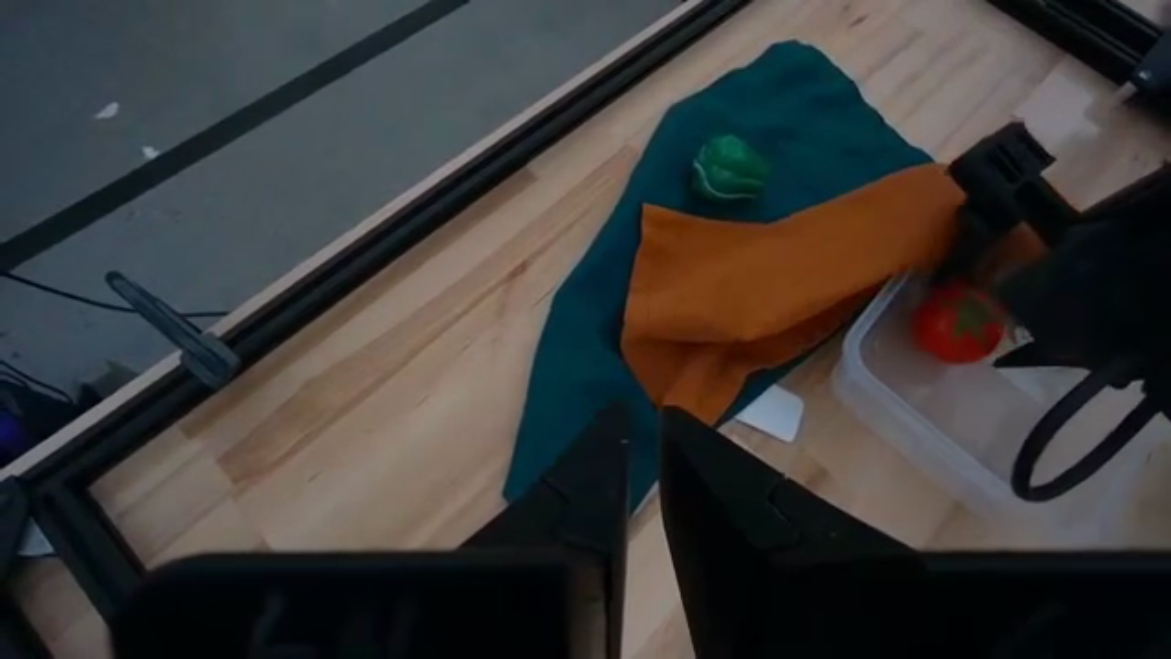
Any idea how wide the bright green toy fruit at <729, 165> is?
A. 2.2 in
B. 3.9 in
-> A
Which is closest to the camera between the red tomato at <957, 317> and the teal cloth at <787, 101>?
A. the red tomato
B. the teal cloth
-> A
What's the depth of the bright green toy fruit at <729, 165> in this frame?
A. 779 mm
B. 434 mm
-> B
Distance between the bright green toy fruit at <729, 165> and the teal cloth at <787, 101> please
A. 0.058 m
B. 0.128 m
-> B
